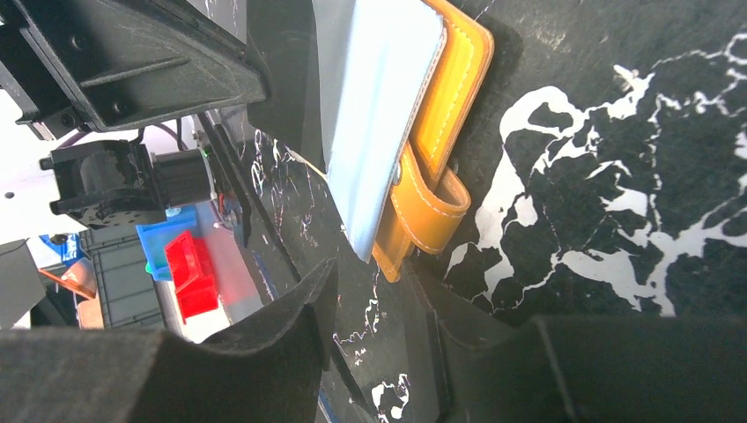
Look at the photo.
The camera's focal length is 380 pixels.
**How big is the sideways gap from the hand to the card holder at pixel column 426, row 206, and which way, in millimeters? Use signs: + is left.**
-17

